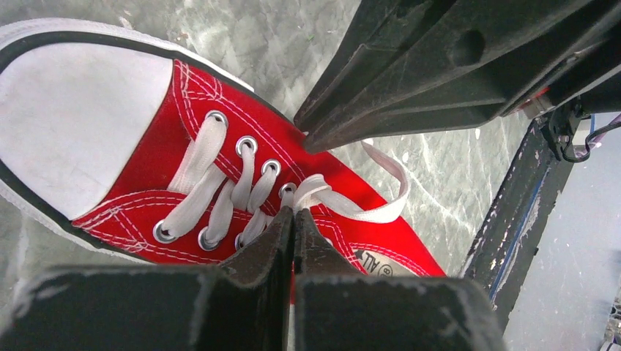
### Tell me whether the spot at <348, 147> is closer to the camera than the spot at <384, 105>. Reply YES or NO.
NO

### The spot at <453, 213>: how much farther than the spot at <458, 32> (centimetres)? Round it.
21 cm

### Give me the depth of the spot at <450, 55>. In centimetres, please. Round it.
8 cm

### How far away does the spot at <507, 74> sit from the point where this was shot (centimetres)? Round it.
10 cm

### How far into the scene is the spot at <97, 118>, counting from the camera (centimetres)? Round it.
10 cm

